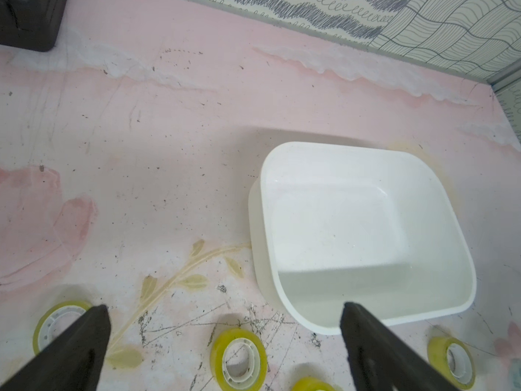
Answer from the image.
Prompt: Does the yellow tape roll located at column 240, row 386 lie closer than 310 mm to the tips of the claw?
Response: Yep.

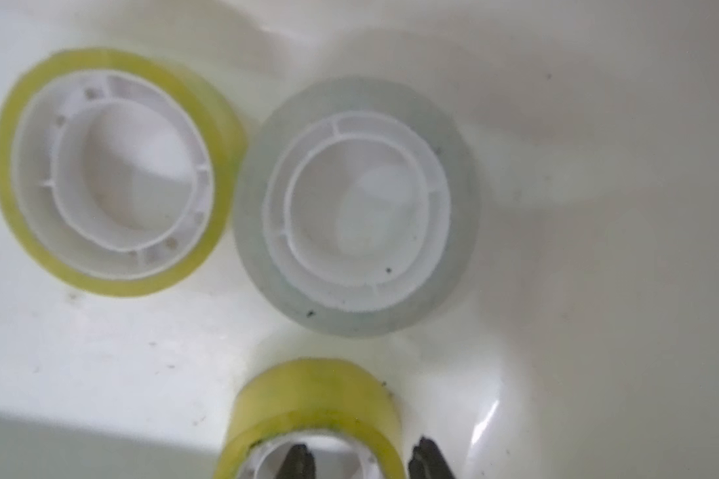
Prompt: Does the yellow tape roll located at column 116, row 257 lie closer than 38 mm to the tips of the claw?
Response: Nope.

